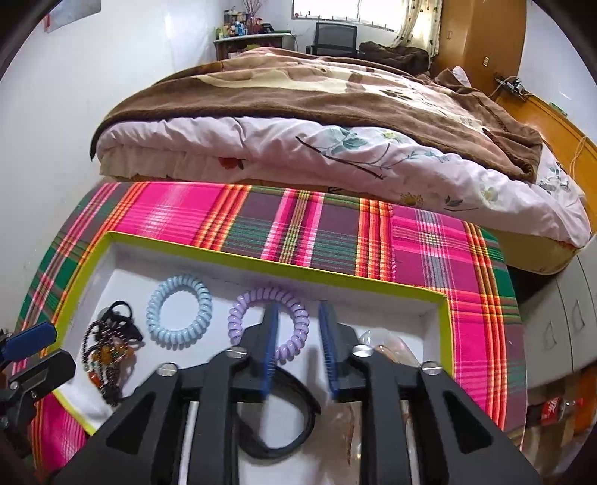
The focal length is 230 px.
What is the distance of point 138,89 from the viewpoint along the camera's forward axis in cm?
98.5

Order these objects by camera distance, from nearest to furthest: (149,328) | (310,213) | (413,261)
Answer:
1. (149,328)
2. (413,261)
3. (310,213)

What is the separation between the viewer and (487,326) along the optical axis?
0.468ft

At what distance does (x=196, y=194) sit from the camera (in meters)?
0.227

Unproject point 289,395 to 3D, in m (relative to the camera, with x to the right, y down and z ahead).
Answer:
(-0.005, 0.088, 0.119)

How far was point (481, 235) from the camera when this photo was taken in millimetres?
204

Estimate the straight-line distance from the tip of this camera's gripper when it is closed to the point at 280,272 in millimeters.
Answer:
29

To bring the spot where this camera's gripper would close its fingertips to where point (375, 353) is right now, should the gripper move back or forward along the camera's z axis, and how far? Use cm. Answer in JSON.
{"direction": "back", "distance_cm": 5.3}

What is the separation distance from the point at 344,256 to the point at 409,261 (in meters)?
0.059

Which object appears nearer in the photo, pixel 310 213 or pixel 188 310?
pixel 188 310

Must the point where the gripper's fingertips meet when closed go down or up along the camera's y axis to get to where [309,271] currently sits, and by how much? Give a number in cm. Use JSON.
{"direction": "up", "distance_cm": 2.4}

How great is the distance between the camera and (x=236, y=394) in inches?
2.53

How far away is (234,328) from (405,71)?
91.36 inches

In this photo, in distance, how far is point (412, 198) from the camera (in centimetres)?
42.9

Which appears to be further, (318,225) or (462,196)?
(462,196)

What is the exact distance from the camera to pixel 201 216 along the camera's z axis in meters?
0.209

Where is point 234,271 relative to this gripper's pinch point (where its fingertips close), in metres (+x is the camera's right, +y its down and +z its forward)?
(-0.043, -0.022, 0.021)

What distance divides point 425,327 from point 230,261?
14.5 centimetres

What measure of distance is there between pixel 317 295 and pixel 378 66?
1.815 metres

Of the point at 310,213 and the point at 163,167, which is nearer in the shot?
the point at 310,213

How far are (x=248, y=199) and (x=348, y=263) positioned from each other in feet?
0.381

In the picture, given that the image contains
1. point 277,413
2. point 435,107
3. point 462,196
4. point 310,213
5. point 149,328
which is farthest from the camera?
point 435,107

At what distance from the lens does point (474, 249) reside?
7.54 inches

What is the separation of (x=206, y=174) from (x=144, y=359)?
1.602ft

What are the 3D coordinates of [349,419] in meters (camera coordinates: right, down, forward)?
(0.032, 0.103, 0.109)

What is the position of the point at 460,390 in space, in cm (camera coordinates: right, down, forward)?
(5.5, 4.7, 5.1)

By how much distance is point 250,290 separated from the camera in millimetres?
155
